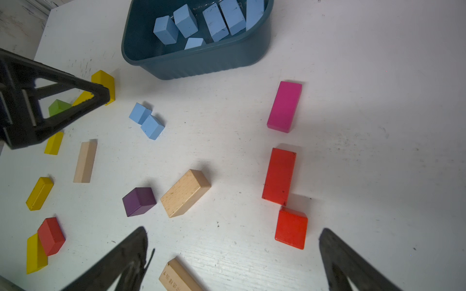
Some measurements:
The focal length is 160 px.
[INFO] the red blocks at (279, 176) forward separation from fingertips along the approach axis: 9.8 cm.
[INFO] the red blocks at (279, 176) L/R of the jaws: Right.
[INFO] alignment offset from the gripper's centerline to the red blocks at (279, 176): 5.4 cm right and 3.2 cm down.
